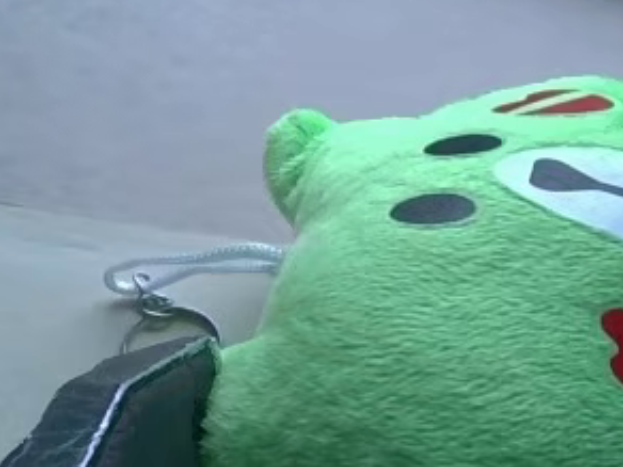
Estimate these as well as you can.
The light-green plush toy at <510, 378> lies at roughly 0.083 meters from the camera.
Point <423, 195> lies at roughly 0.104 meters from the camera.
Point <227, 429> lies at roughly 0.092 meters from the camera.
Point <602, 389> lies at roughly 0.083 meters from the camera.
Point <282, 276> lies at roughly 0.108 meters from the camera.
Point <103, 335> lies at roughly 0.140 meters from the camera.
